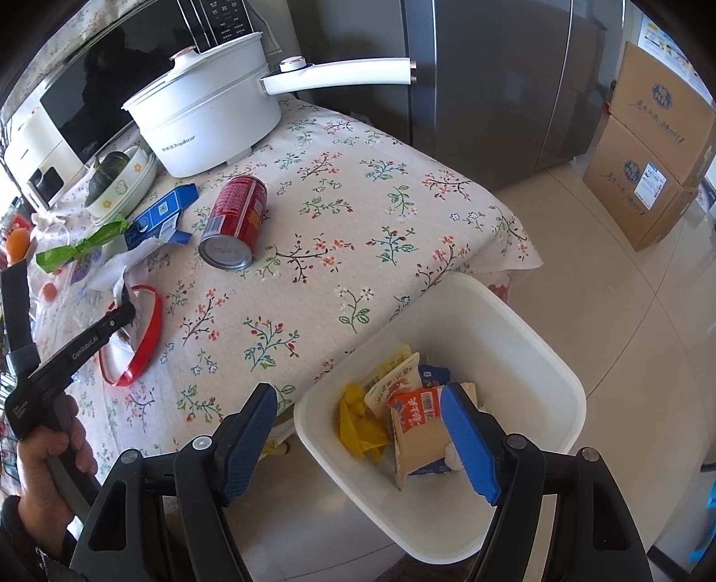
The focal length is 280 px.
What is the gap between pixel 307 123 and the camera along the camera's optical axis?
1.221ft

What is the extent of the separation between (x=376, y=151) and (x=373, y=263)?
0.553ft

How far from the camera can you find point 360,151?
12.15 inches

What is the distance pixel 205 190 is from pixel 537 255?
430 mm

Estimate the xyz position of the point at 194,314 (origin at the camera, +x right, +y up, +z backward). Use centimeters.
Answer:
(-15.2, -1.9, -22.4)

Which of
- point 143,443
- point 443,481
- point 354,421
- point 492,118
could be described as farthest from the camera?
point 492,118

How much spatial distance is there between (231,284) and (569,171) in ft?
3.492

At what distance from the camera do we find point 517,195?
64.9cm

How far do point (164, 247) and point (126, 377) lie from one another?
0.551 feet

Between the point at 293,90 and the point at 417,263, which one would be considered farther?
the point at 293,90

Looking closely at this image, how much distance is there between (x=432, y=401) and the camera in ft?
1.203

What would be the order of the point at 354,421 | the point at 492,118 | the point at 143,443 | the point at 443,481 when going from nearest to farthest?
the point at 143,443, the point at 354,421, the point at 443,481, the point at 492,118

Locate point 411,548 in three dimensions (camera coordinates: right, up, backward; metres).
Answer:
(0.043, -0.205, -0.146)

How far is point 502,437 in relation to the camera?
71 mm

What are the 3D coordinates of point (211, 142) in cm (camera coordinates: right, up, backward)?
(-19.7, 20.6, -29.9)

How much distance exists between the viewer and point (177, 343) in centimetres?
21.2

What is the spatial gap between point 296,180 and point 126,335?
0.807 ft

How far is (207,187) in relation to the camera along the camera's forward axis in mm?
330

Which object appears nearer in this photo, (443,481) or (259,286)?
(259,286)

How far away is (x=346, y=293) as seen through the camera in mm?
211

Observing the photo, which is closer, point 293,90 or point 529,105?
point 293,90

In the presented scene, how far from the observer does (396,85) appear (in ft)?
1.291

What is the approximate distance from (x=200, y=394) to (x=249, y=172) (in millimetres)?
278
